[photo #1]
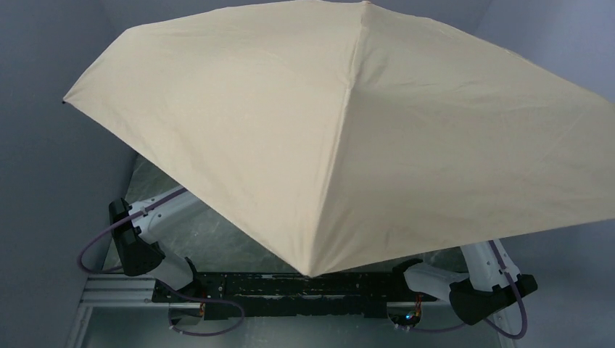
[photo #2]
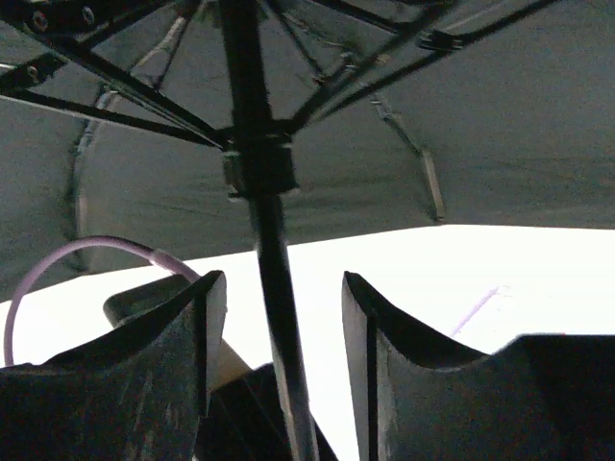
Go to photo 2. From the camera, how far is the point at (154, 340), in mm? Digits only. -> 84
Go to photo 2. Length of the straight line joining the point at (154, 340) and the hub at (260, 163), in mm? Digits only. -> 61
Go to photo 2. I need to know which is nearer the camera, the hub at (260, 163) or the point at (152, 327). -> point at (152, 327)
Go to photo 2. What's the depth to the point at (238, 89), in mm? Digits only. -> 124
